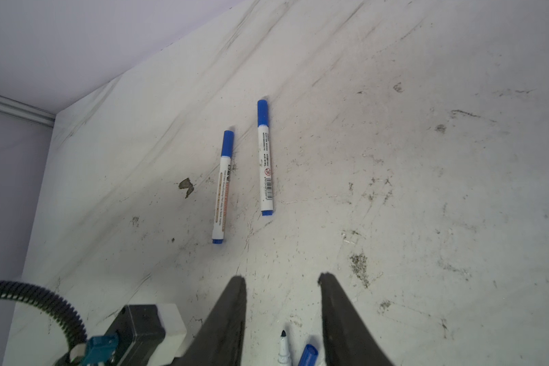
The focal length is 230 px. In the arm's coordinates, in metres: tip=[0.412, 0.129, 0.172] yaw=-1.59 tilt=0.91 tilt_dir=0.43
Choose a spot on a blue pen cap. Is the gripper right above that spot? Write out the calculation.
Blue pen cap: at (312, 352)
Where the gripper would land: (353, 257)
Error right in the picture ≈ -0.045 m
Error up in the picture ≈ -0.076 m
Picture right, in the arm's axes = (cos(yaw), sin(yaw)) = (cos(-1.59), sin(-1.59)) = (-0.019, -1.000)
Picture up, in the arm's axes = (-sin(yaw), cos(yaw)) = (1.000, -0.019)
Move = error right × picture right + error up × picture up = -0.045 × (-0.019, -1.000) + (-0.076) × (1.000, -0.019) = (-0.075, 0.046) m
New position = tip + move = (0.412, 0.129) + (-0.075, 0.046) = (0.337, 0.175) m
Distance to move = √((-0.075)² + 0.046²) = 0.088 m
Lined up (within 0.02 m)? 0.088 ≥ 0.02, so no
